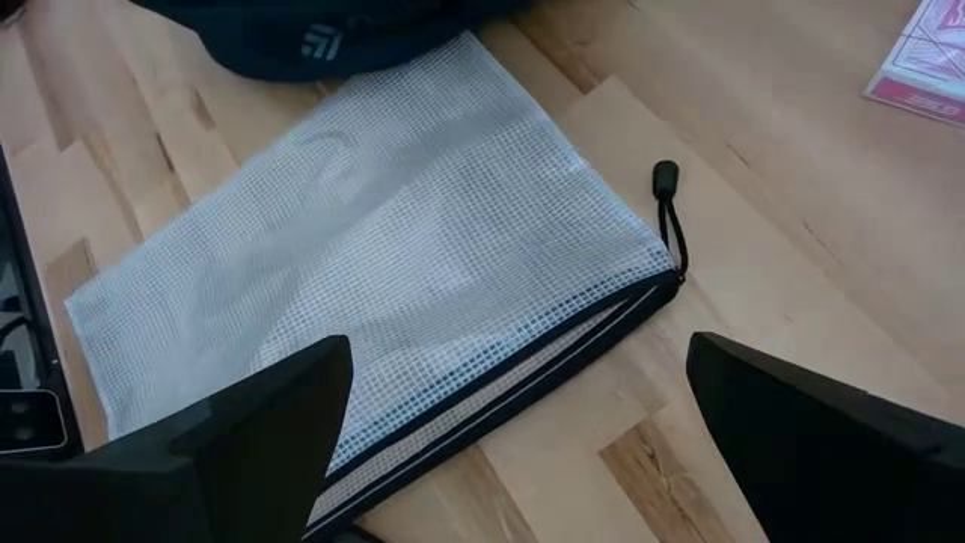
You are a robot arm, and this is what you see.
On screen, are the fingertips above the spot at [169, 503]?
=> Yes.
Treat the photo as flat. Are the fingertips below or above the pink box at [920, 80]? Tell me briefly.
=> The fingertips appear below the pink box at [920, 80] in the photo.
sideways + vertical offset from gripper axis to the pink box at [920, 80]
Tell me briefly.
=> Shift 18.3 centimetres to the right and 6.0 centimetres up.
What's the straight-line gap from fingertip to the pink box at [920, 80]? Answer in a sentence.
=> The Euclidean distance from the gripper fingertips to the pink box at [920, 80] is 23.4 centimetres.
